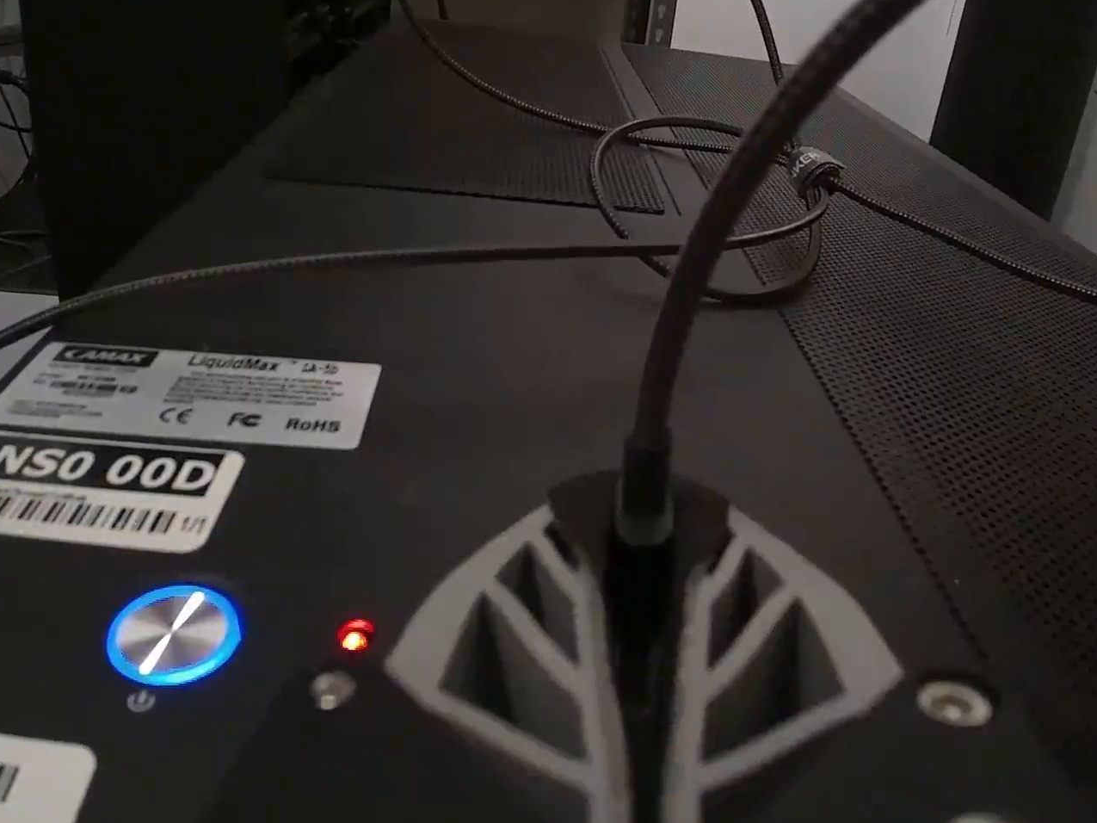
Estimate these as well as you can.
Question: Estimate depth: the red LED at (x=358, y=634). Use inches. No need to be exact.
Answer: 4 inches

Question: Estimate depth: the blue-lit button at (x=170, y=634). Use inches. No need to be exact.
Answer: 4 inches

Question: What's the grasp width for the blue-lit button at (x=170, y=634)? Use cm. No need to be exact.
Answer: 2 centimetres

